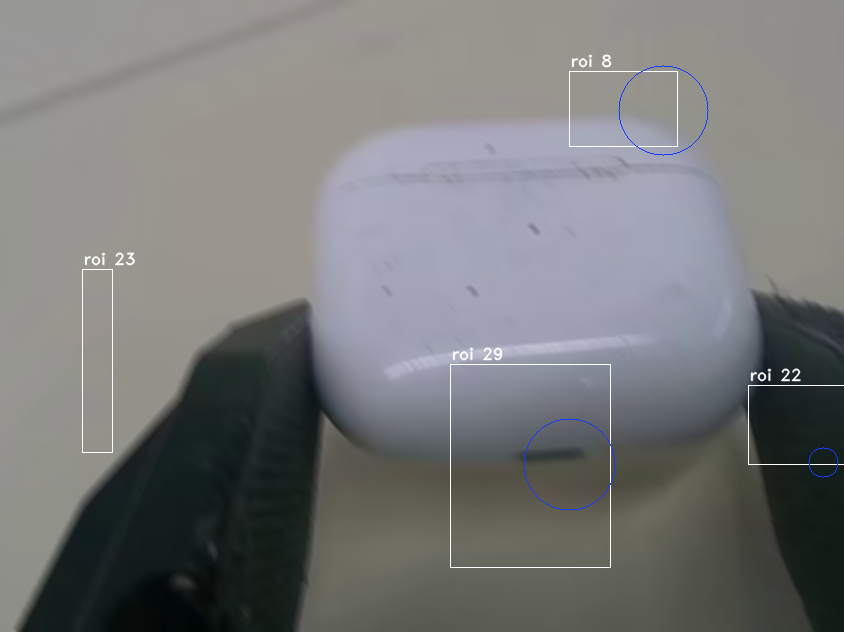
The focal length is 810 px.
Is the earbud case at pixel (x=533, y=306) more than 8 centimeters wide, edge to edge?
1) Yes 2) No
2
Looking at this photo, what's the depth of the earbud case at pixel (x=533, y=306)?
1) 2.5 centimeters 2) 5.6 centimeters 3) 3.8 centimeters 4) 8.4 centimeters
4
